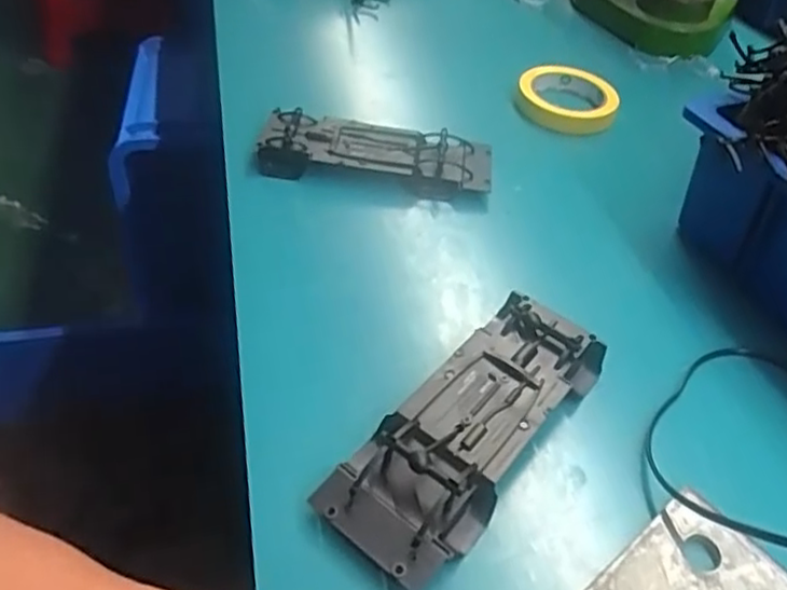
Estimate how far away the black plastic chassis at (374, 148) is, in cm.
59.2
